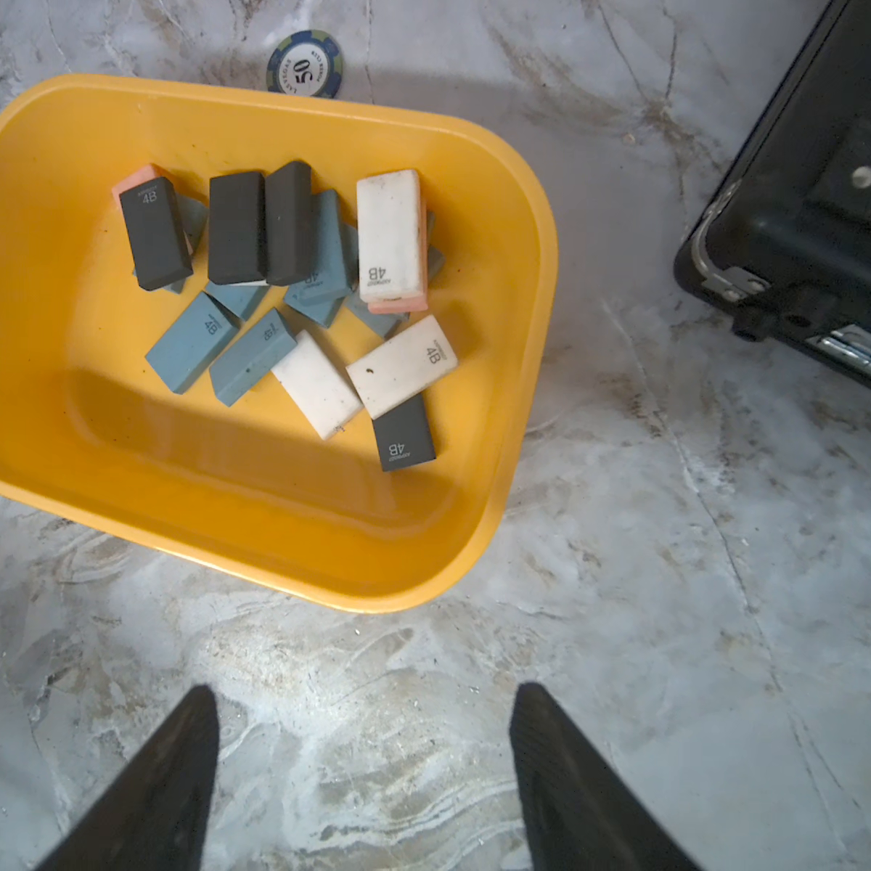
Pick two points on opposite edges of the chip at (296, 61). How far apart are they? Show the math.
True size ≈ 4.0 cm
Endpoints: (269, 58), (344, 67)
Size in pixels = sqrt((344 - 269)^2 + (67 - 58)^2) = 76 px
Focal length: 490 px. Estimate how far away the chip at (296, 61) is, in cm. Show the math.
Depth = focal length * true size / size in pixels = 490 * 4.0 / 76 = 25.8 cm
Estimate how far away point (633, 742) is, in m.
0.21
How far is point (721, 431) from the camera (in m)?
0.21
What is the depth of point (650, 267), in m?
0.21
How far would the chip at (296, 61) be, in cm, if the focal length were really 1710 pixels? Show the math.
Depth = focal length * true size / size in pixels = 1710 * 4.0 / 76 = 90.0 cm
